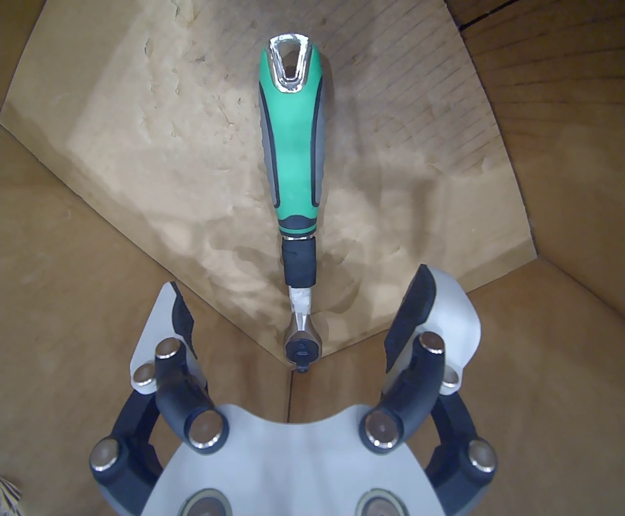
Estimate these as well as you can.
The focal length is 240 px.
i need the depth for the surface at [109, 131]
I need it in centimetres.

12.9 cm.

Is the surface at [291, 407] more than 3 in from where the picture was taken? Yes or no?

Yes.

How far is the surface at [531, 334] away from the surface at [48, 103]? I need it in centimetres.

30.2 cm.

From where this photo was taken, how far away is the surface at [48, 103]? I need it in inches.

4.8 in.

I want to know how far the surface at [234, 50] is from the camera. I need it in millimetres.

107 mm.

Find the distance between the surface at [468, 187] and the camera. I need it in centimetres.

13.1 cm.

